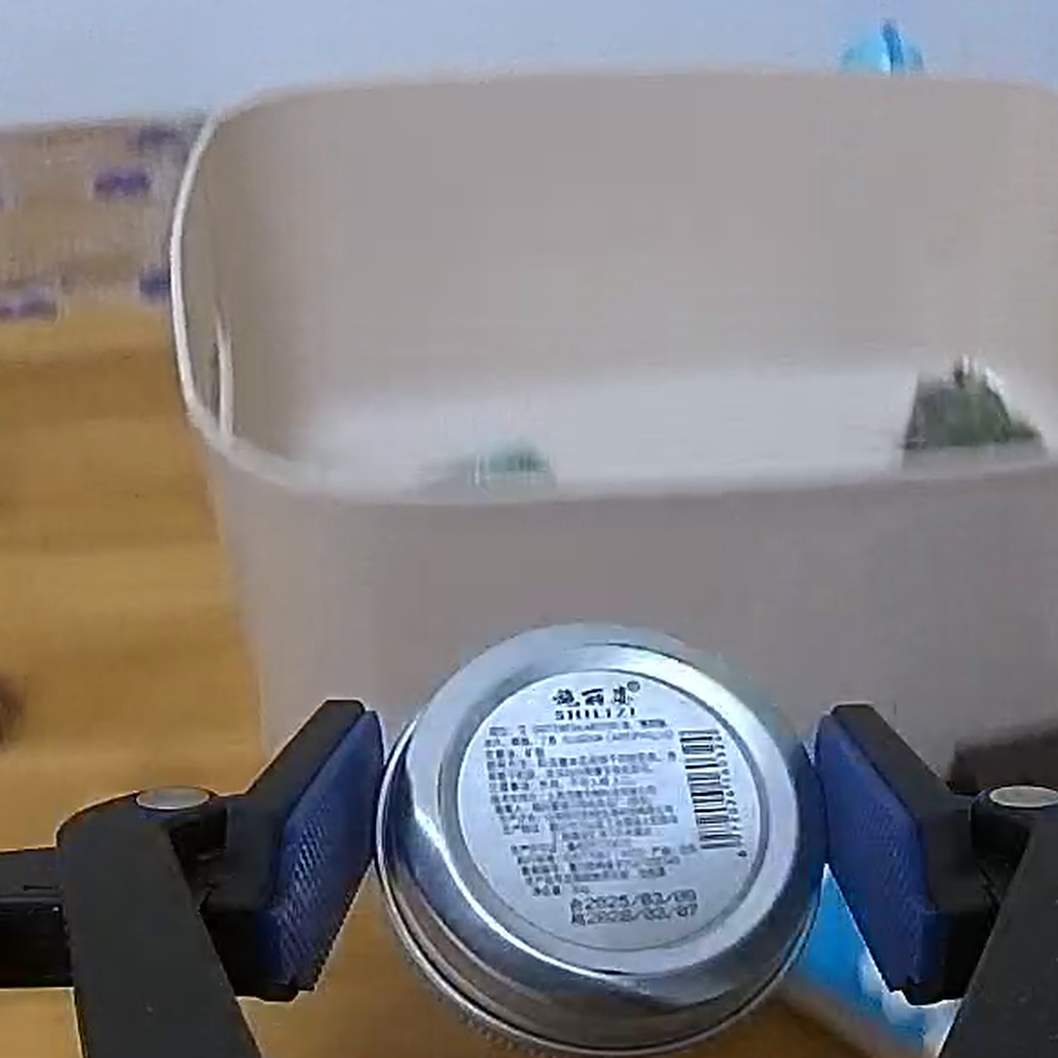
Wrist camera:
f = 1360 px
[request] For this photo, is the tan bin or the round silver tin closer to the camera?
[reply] The round silver tin.
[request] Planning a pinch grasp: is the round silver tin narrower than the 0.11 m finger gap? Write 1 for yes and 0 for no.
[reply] 1
